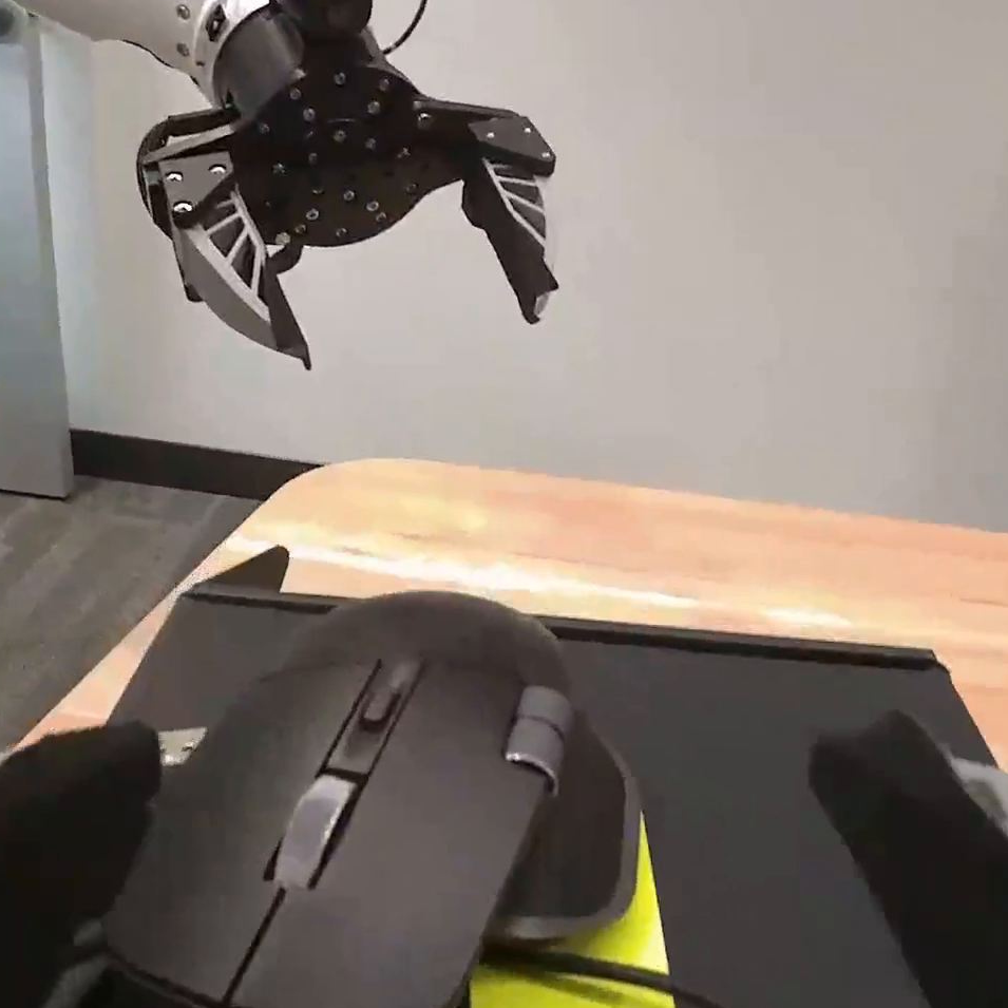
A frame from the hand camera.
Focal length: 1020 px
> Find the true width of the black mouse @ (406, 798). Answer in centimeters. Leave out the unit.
8.0
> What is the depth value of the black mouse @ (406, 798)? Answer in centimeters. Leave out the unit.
15.3
